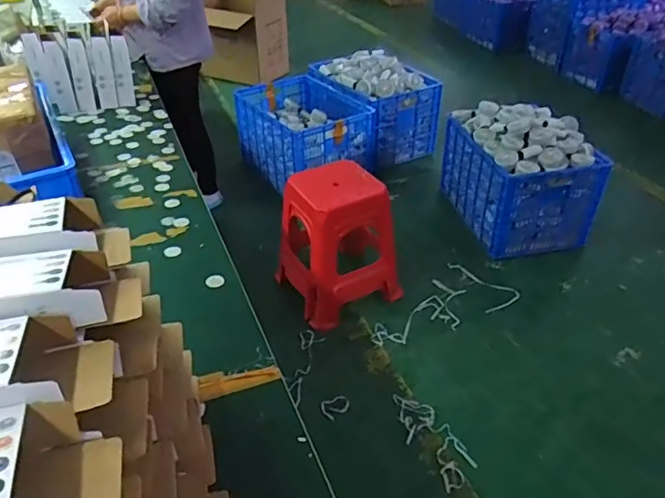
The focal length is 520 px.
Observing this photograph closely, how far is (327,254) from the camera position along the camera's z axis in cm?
167.4

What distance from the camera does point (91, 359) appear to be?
1.706ft

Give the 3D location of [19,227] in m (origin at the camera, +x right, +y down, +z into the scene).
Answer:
(-0.355, -0.024, 0.600)

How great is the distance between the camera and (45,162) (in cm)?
115.2

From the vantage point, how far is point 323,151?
2.25m

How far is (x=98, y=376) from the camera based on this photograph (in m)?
0.50

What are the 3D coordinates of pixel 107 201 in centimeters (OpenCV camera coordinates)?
(-51.7, -10.9, 121.3)

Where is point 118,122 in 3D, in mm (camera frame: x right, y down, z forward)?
(-623, -369, 1539)

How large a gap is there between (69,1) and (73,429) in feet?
7.84

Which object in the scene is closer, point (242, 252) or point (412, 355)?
point (412, 355)

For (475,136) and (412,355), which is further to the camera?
(475,136)

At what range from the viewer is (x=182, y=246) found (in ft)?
3.58

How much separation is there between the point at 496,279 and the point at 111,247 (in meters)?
1.63

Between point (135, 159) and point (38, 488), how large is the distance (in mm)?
1043

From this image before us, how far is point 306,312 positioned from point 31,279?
1320 mm

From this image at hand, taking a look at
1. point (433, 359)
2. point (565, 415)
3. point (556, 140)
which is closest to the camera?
point (565, 415)

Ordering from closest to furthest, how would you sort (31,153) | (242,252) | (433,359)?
(31,153), (433,359), (242,252)

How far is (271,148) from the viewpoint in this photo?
7.614ft

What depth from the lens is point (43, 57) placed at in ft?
4.83

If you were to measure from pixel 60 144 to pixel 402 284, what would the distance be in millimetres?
1200

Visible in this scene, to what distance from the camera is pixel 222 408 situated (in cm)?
76.7

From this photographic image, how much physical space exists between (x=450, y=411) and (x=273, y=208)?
118.4cm

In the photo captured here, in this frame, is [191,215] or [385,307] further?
[385,307]
